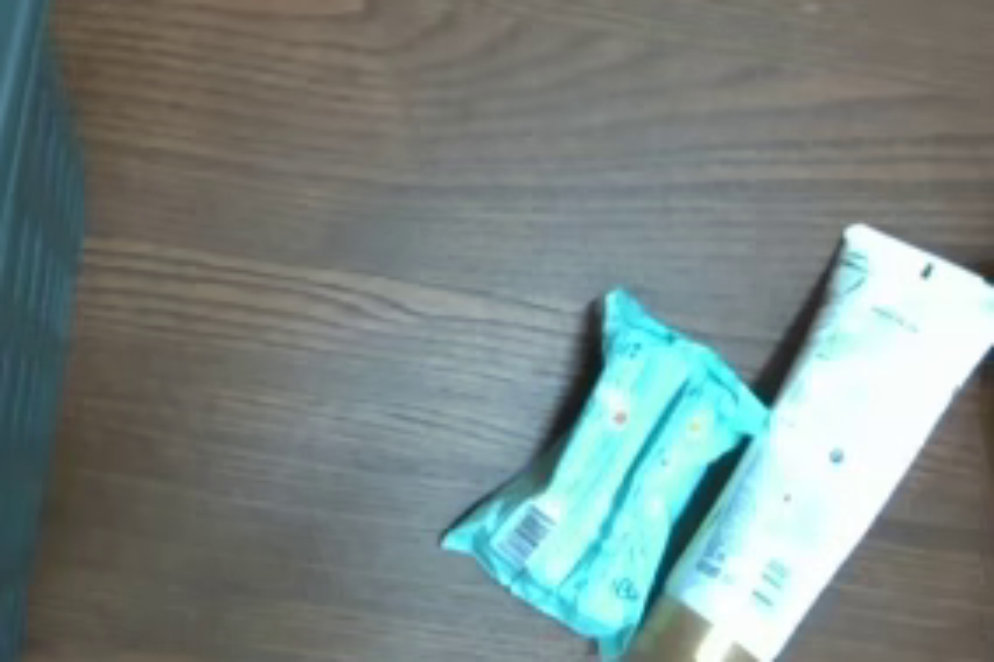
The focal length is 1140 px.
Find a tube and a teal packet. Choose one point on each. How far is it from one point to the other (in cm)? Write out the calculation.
Tube: at (915, 316), depth ≈ 46.3 cm
Teal packet: at (565, 534), depth ≈ 44.3 cm
Difference across the image ≈ 16.8 cm
Depth difference = 46.3 - 44.3 = 2.0 cm
Total distance = √(difference across the image² + depth difference²) = √(16.8² + 2.0²) = 16.9 cm
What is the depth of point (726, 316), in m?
0.490
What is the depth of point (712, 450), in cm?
45.1
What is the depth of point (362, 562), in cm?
46.1
